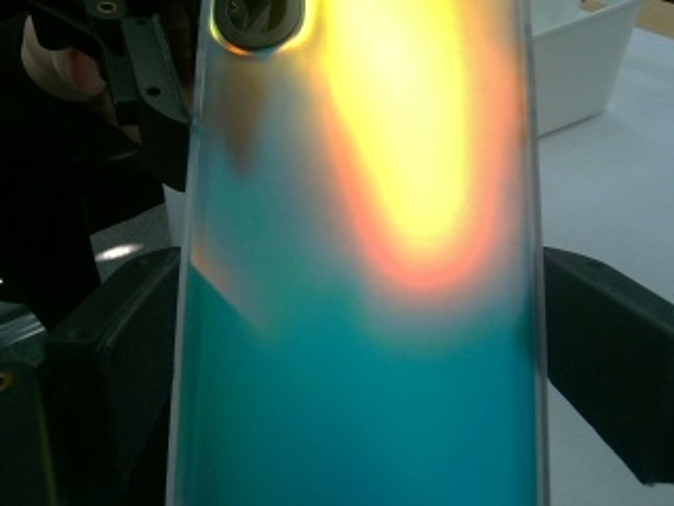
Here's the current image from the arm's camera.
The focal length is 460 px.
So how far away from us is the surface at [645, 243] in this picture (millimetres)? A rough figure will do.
about 291 mm
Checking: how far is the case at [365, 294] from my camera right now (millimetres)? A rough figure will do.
about 77 mm
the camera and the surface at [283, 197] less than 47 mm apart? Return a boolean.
false
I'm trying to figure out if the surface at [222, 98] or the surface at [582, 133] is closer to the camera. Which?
the surface at [222, 98]
